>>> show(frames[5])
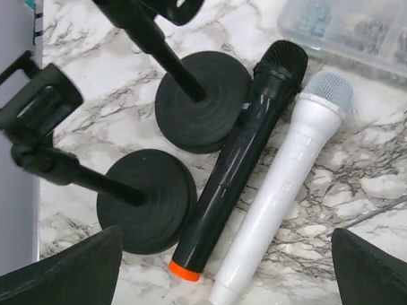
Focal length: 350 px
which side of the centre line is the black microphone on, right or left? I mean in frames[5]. Right
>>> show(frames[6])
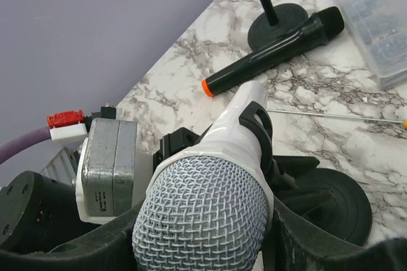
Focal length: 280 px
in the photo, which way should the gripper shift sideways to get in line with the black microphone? Right
